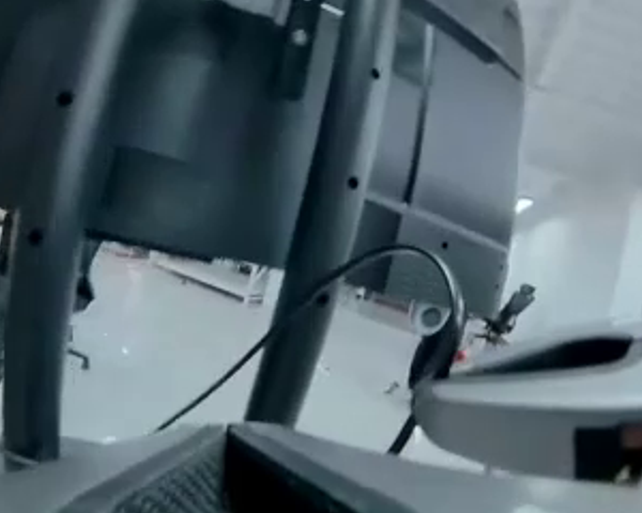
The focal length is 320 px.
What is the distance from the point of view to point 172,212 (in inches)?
10.73

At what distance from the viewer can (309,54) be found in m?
0.315

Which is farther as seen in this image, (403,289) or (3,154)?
(403,289)

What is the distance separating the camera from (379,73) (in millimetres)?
253

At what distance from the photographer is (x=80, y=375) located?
1372mm

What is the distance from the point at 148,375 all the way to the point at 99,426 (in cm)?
58.9

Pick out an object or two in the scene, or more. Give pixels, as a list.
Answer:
- cable (341, 278)

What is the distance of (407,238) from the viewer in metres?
0.407

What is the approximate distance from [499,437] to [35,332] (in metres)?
0.258

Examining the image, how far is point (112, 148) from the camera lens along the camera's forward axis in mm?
240

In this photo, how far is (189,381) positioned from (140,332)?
2.406 feet

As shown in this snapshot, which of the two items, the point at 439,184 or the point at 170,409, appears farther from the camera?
the point at 170,409

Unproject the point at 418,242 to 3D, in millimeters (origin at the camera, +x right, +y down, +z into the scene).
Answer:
(121, -17, 417)

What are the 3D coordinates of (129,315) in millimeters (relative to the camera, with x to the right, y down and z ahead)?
(-1615, 518, 2402)

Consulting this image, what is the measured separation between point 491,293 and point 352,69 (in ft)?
1.333

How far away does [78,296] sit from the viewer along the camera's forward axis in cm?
136.3

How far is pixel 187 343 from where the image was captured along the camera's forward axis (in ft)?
7.689

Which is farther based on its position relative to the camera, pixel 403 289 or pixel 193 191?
pixel 403 289
